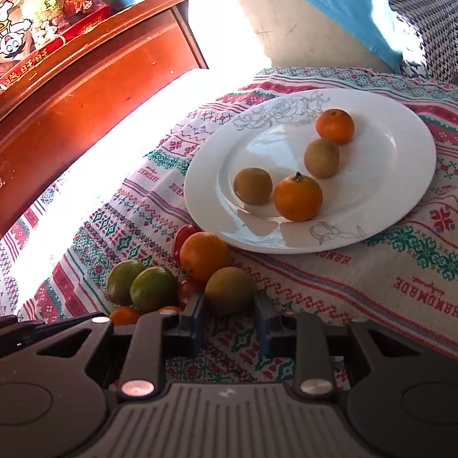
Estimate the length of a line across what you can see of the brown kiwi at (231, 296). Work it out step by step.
Physical size ≈ 2.4 cm
Edges: (225, 267), (235, 314)
Apparent size = √((235 − 225)² + (314 − 267)²) = 48 px
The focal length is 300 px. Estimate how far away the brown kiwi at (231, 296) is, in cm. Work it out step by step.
Depth = focal length × physical size / apparent size = 300 × 2.4 / 48 = 15.0 cm
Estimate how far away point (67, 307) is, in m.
0.23
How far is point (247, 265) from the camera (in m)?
0.19
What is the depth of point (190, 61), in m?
0.46
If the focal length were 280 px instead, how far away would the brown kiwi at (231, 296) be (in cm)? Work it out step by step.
Depth = focal length × physical size / apparent size = 280 × 2.4 / 48 = 14.0 cm
